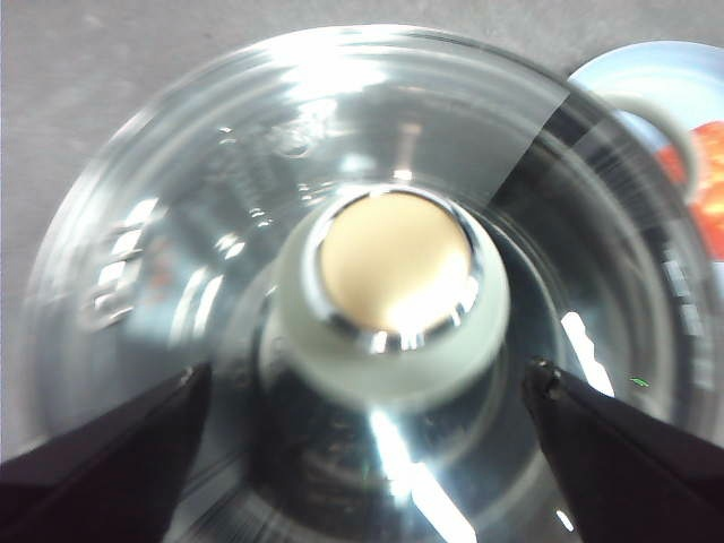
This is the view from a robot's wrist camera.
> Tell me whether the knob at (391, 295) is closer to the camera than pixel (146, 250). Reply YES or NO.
YES
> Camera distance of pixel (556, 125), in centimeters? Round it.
Around 22 cm.
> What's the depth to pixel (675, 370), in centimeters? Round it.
Somewhere near 18 cm.
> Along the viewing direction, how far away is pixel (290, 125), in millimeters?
230 mm from the camera.
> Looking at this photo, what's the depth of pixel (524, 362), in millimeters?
Around 250 mm.
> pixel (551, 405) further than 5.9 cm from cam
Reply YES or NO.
YES
